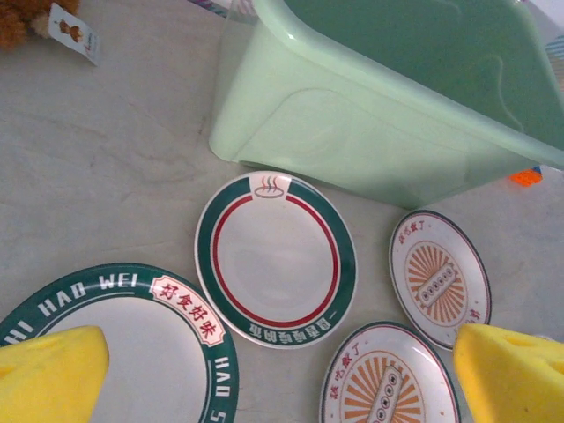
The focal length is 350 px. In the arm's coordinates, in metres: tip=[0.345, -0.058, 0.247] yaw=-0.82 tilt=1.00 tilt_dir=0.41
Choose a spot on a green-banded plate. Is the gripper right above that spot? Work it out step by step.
Green-banded plate: at (132, 352)
Going straight down, the gripper lands at: (146, 369)
Error right in the image ~ -0.012 m
Error up in the image ~ 0.012 m
Image right, in the arm's axes = (cos(yaw), sin(yaw)) = (cos(-0.82), sin(-0.82)) = (0.682, -0.731)
Image up, in the arm's axes = (-sin(yaw), cos(yaw)) = (0.731, 0.682)
Move = error right * image right + error up * image up = -0.012 * (0.682, -0.731) + 0.012 * (0.731, 0.682) = (0.001, 0.017) m
Goal = tip + move = (0.345, -0.058) + (0.001, 0.017) = (0.346, -0.041) m
Length of the move = sqrt(0.001**2 + 0.017**2) = 0.017 m
Lined up (within 0.02 m)? 0.017 < 0.02, so yes
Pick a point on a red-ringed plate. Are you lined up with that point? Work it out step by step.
Red-ringed plate: at (276, 260)
Going straight down, the gripper lands at: (146, 369)
Error right in the image ~ 0.114 m
Error up in the image ~ 0.106 m
Image right, in the arm's axes = (cos(yaw), sin(yaw)) = (cos(-0.82), sin(-0.82)) = (0.682, -0.731)
Image up, in the arm's axes = (-sin(yaw), cos(yaw)) = (0.731, 0.682)
Move = error right * image right + error up * image up = 0.114 * (0.682, -0.731) + 0.106 * (0.731, 0.682) = (0.155, -0.011) m
Goal = tip + move = (0.345, -0.058) + (0.155, -0.011) = (0.500, -0.069) m
Length of the move = sqrt(0.155**2 + (-0.011)**2) = 0.155 m
Lined up (within 0.02 m)? 0.155 >= 0.02, so no
